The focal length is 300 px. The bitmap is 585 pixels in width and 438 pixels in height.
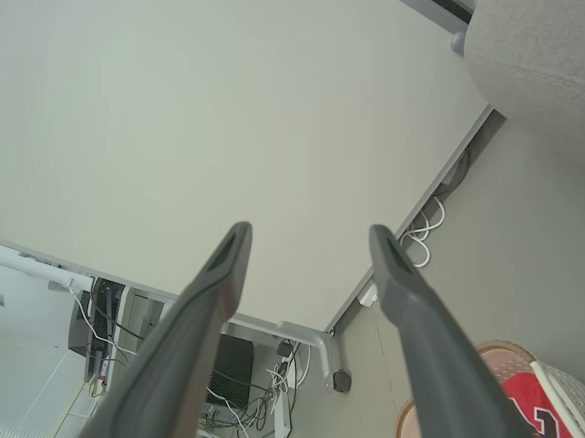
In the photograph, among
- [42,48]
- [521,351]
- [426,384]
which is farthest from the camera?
[42,48]

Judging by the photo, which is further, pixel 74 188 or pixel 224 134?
pixel 74 188

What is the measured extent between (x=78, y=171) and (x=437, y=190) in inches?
37.85

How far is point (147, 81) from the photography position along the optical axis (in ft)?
2.146

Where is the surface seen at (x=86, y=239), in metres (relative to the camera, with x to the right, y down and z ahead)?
(-0.584, 0.058, 0.872)

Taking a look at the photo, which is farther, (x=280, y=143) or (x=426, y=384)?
(x=280, y=143)

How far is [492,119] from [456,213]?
0.874 feet

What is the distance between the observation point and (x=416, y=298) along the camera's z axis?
0.236 feet

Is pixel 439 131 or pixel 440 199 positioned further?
pixel 440 199

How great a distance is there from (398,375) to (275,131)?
68.6 cm

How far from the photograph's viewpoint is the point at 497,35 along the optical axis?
29.7 centimetres

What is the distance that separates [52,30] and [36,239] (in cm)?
57.3

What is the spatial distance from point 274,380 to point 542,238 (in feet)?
4.645

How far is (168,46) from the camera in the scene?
61.7 cm

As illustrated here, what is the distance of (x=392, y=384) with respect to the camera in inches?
29.79

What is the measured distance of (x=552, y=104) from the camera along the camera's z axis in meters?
0.236

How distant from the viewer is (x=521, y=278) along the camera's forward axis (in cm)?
52.5

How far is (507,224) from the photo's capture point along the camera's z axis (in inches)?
23.50

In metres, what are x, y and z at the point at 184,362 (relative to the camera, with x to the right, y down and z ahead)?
(-0.022, 0.030, 0.063)

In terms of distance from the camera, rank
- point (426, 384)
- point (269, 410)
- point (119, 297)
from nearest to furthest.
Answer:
point (426, 384) → point (119, 297) → point (269, 410)

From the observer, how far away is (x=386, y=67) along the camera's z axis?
0.629 m

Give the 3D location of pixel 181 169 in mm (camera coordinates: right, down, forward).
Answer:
(-276, -124, 759)

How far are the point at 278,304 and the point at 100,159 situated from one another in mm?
654
